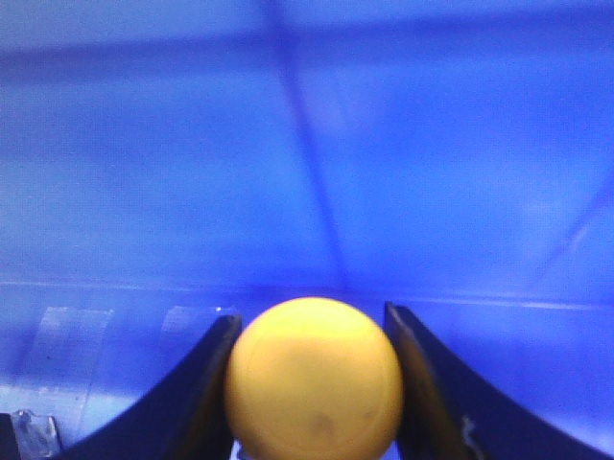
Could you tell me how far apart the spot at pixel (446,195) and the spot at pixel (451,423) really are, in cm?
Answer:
My estimate is 7 cm.
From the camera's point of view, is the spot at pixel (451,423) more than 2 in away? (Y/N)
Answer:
Y
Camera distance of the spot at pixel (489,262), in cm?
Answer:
Maybe 15 cm.
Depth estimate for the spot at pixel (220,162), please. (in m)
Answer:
Somewhere near 0.12 m.
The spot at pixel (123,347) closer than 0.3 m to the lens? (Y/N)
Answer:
Y
